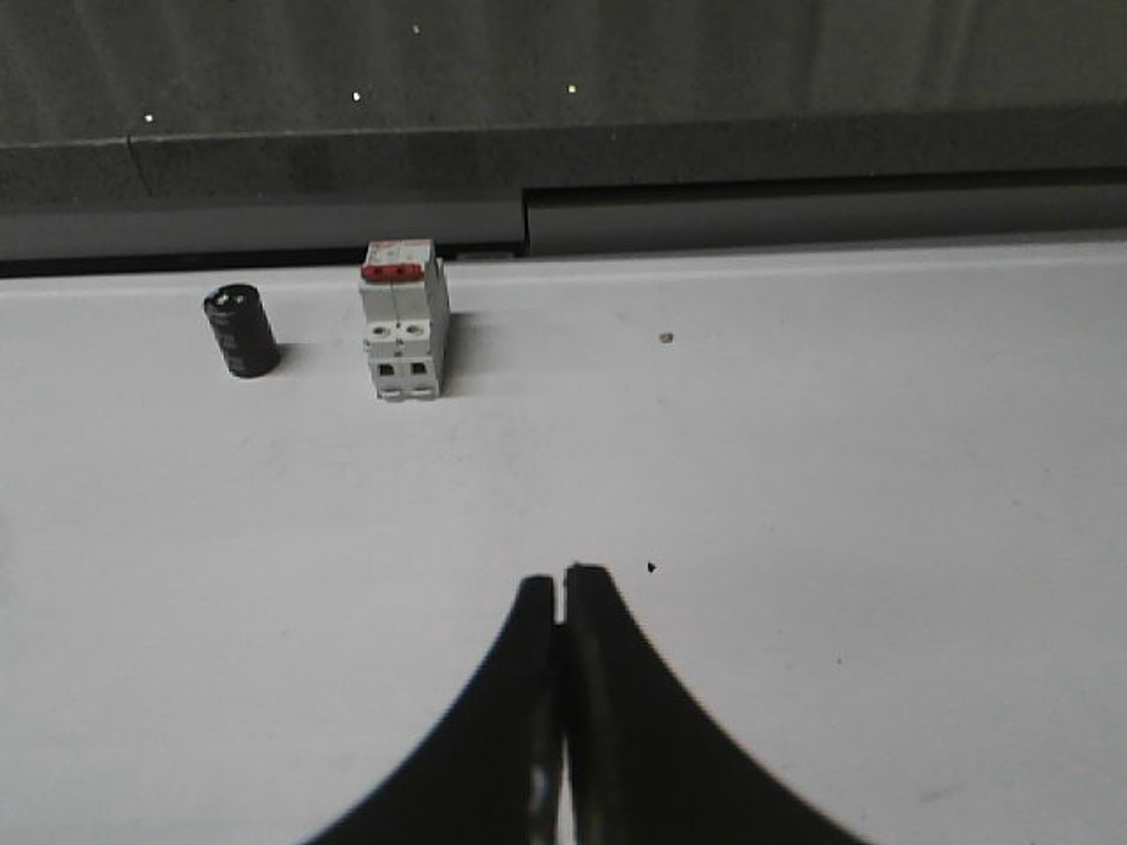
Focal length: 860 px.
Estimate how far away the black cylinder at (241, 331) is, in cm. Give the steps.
Actual span ≈ 5.3 cm
Endpoints: (225, 285), (257, 375)
Span in the image = √((257 − 225)² + (375 − 285)²) = 96 px
Depth = focal length × actual span ÷ span in the image = 860 × 5.3 ÷ 96 = 47.5 cm
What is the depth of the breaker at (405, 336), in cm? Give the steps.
Actual span ≈ 8.4 cm
Endpoints: (401, 242), (409, 396)
Span in the image = √((409 − 401)² + (396 − 242)²) = 154 px
Depth = focal length × actual span ÷ span in the image = 860 × 8.4 ÷ 154 = 46.9 cm
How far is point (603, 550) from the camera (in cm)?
39.8
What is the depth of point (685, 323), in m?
0.522
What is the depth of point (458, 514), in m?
0.418
